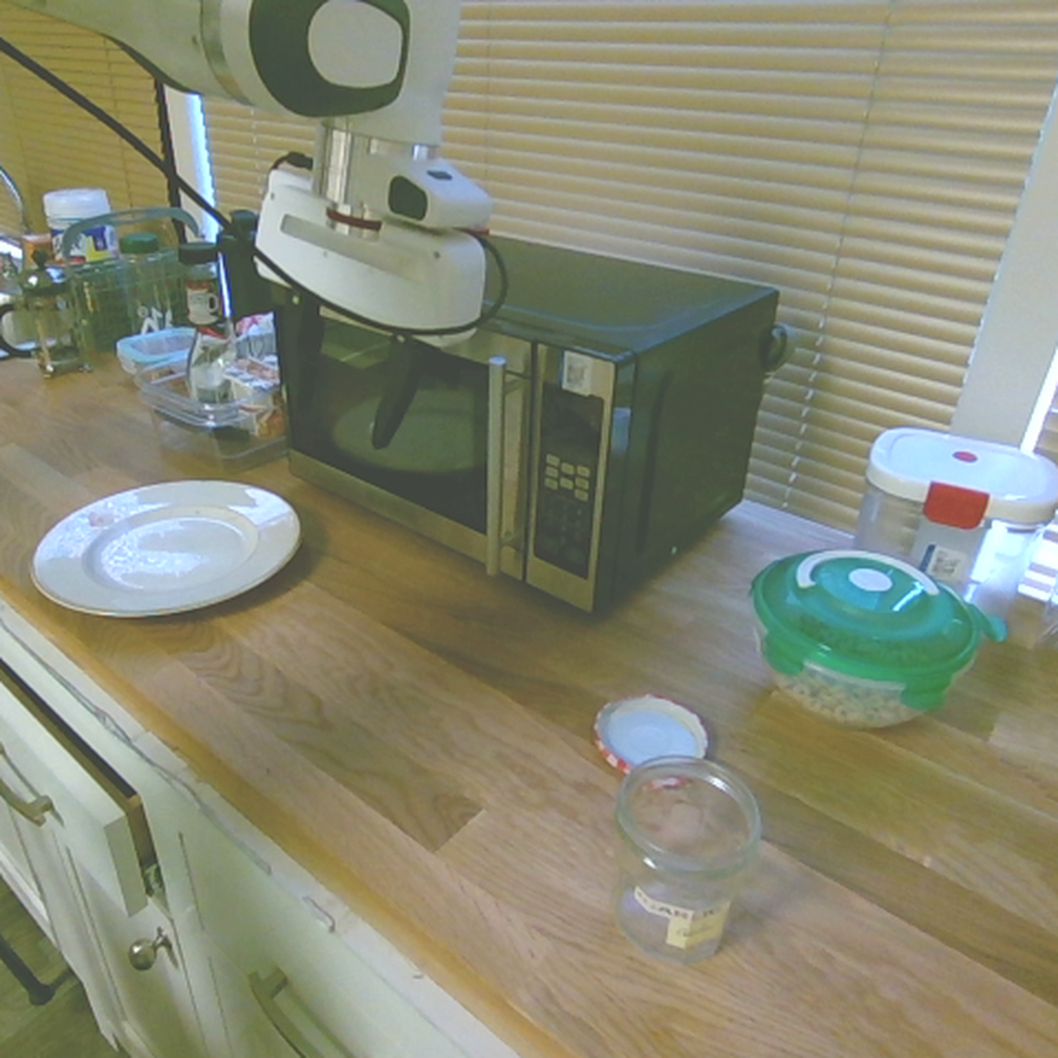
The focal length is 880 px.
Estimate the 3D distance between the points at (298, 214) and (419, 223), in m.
0.128
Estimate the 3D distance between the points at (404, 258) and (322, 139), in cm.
9.1
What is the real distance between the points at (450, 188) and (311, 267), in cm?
13.1
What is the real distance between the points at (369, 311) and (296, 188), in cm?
10.6
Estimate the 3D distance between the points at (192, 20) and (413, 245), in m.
0.177
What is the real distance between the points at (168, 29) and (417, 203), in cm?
17.2
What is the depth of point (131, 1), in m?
0.519
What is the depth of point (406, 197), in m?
0.563
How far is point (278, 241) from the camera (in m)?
0.662
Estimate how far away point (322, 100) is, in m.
0.502
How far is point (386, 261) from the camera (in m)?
0.609
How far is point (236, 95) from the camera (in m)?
0.519
